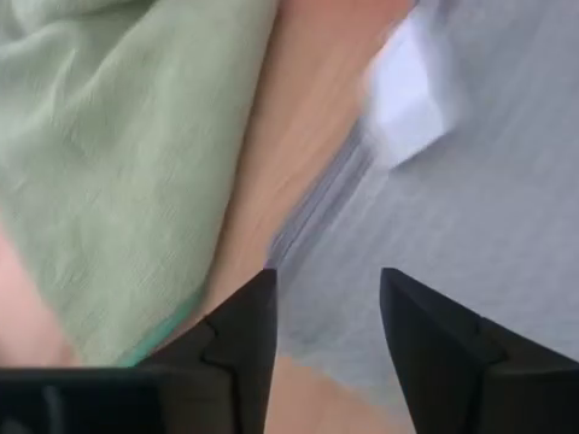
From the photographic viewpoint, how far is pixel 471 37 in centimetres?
16.1

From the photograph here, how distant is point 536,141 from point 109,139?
0.653ft

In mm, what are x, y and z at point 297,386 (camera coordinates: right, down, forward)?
(3, 72, 164)

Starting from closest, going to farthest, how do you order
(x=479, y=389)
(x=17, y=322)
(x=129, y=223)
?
(x=479, y=389), (x=129, y=223), (x=17, y=322)

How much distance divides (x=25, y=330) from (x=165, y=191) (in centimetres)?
14.0

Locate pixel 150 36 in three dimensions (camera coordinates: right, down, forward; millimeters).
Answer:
(-70, -90, 196)

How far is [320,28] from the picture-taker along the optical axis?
0.629 feet

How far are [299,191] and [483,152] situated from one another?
0.078m

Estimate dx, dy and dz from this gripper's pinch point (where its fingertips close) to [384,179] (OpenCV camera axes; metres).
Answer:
(0.028, -0.036, 0.056)

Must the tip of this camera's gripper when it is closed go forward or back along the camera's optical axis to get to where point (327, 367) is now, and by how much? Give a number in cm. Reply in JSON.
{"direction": "forward", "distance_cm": 5.1}

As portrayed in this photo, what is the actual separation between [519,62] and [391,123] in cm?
5.4

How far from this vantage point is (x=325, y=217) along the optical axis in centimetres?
17.3

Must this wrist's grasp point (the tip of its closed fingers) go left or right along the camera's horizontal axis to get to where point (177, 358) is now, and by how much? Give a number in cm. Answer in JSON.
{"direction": "left", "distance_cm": 2.9}

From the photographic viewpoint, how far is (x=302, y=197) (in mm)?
179

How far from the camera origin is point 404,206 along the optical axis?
0.160 m

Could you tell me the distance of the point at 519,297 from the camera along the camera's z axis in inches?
5.42

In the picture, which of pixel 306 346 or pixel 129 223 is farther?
pixel 129 223

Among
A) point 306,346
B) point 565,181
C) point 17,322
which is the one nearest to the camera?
point 565,181

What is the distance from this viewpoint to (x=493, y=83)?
154mm

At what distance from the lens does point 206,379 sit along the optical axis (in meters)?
0.048

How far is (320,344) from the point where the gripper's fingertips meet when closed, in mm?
64

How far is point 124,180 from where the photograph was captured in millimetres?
198

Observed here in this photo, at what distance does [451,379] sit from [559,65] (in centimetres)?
13.8

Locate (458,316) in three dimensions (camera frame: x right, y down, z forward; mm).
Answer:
(33, 19, 75)

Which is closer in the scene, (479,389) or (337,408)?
(479,389)

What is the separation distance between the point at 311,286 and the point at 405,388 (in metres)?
0.084

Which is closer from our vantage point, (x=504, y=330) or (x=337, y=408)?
(x=504, y=330)
